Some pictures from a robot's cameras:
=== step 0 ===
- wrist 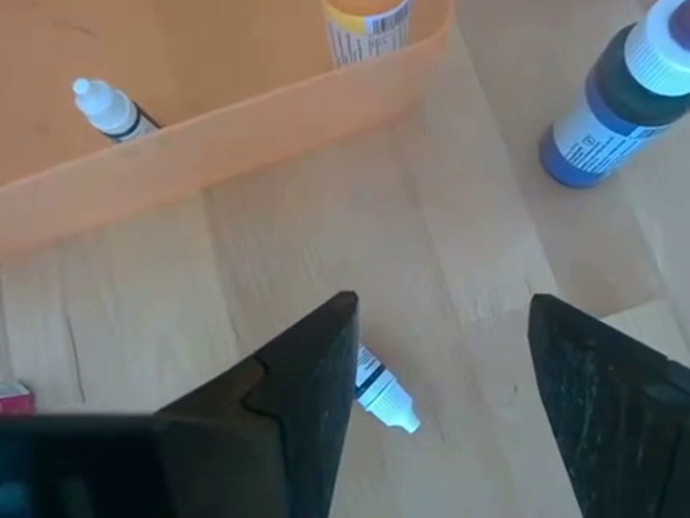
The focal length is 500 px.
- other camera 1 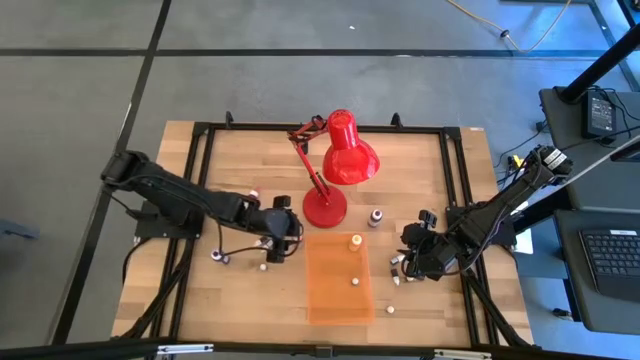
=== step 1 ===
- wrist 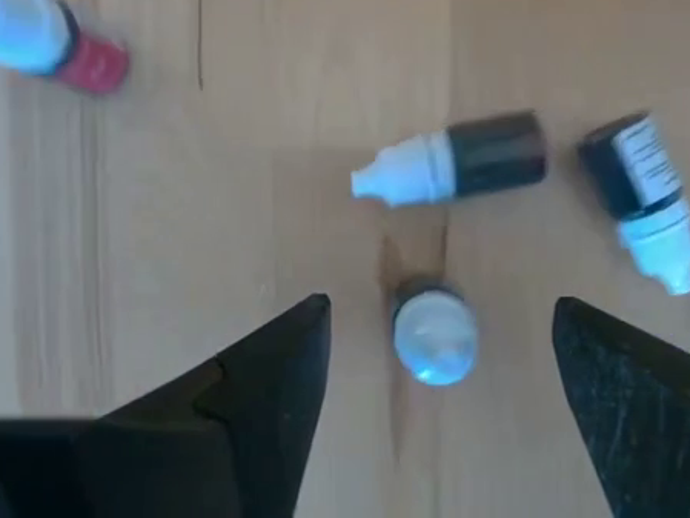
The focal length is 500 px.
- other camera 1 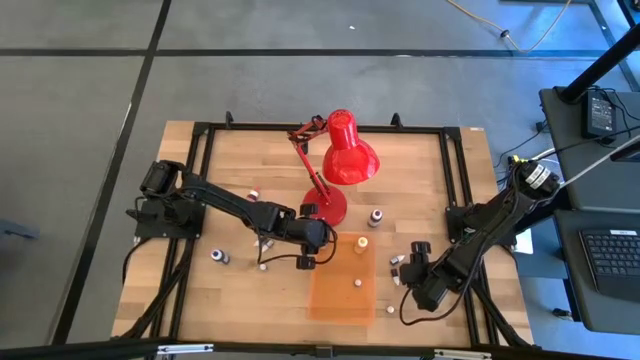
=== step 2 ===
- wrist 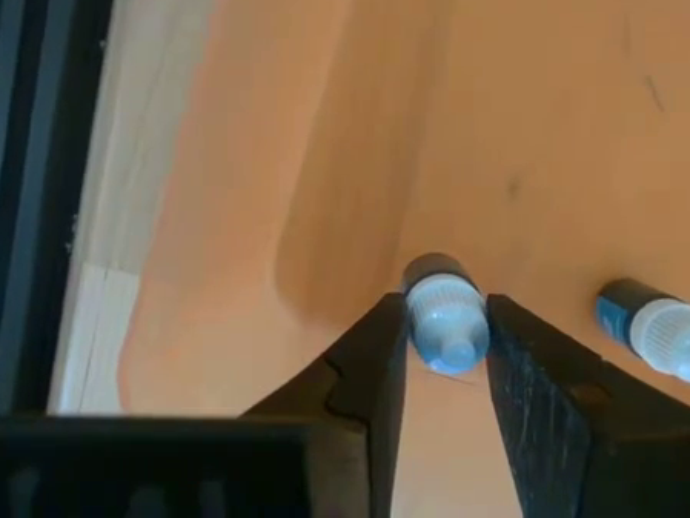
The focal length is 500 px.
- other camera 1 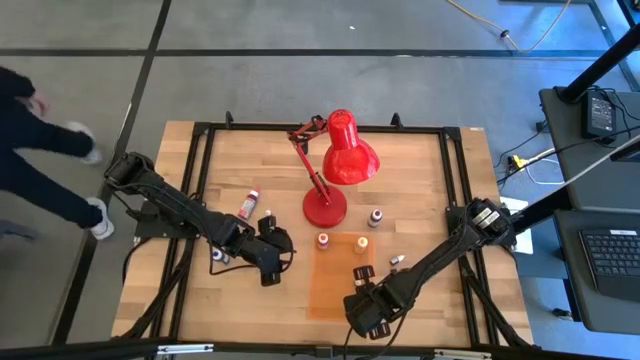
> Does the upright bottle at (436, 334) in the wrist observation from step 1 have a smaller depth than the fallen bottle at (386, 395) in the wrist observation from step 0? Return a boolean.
true
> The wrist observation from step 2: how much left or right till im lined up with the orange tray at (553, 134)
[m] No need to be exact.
right by 0.03
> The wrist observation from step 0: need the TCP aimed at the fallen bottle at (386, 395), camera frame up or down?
down
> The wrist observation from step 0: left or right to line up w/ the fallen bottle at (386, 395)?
left
